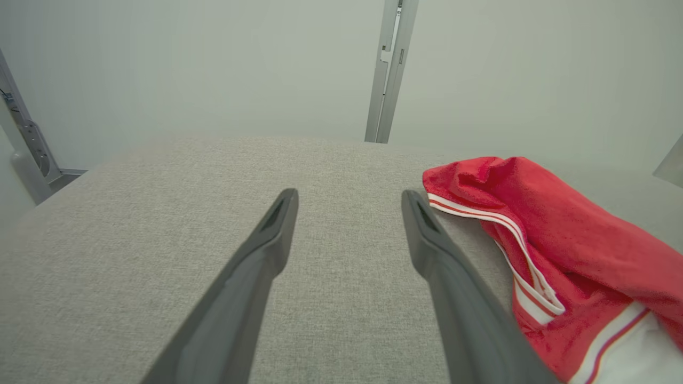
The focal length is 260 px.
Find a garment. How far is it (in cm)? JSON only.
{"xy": [598, 273], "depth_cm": 18.0}
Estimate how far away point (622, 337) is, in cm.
17.1
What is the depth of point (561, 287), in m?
0.189
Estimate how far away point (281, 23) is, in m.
0.623
